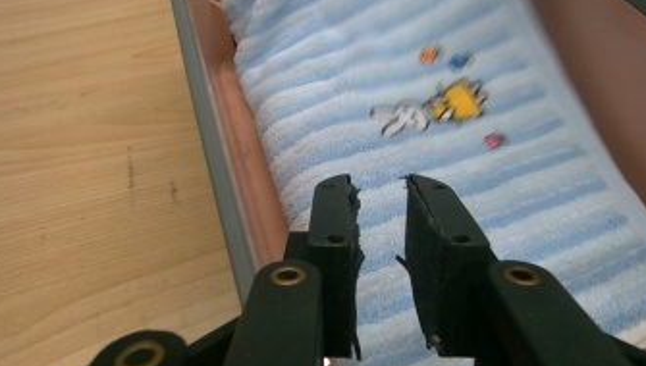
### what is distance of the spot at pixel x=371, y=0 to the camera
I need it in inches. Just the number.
9.6

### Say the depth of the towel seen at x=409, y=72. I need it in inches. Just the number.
9.2

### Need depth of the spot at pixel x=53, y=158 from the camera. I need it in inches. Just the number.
9.1

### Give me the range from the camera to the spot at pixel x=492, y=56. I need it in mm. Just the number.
232

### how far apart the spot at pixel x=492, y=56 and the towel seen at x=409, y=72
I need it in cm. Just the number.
4.8

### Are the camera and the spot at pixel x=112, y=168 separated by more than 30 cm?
nope

